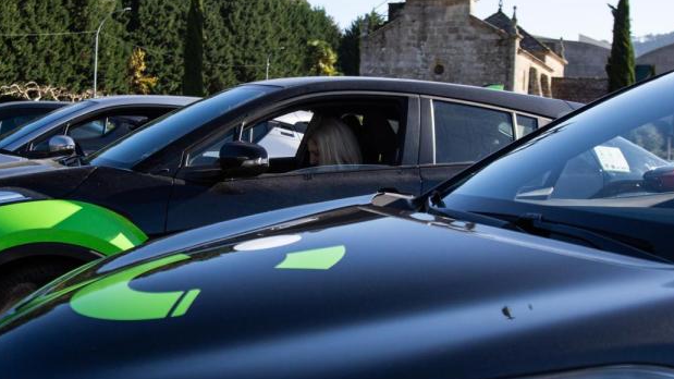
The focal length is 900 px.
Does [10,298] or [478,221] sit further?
[10,298]

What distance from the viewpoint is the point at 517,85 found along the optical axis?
2294 inches

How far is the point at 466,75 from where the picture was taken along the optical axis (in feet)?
190

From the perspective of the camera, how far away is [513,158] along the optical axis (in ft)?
8.47

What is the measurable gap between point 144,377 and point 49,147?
4594 mm

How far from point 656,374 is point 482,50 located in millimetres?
57420

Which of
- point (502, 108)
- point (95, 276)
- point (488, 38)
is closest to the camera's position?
point (95, 276)

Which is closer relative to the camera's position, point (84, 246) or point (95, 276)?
point (95, 276)

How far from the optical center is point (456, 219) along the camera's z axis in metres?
2.10

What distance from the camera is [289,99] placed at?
451 centimetres

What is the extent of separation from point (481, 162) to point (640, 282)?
131cm

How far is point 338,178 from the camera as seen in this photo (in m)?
4.44

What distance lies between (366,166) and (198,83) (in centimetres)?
6314

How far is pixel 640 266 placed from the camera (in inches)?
59.9

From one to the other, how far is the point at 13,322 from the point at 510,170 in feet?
4.52

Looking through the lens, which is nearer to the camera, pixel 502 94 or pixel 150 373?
pixel 150 373

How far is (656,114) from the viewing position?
91.2 inches

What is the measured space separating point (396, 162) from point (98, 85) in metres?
63.3

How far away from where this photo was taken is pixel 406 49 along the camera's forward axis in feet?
191

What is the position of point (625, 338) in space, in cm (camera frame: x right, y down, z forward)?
(39, 20, 123)

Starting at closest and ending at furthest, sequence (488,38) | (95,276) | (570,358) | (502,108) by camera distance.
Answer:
(570,358) < (95,276) < (502,108) < (488,38)

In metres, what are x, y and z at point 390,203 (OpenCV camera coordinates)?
(0.15, 0.04, 2.47)

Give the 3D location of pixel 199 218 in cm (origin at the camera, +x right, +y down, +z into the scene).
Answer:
(-62, 13, 406)
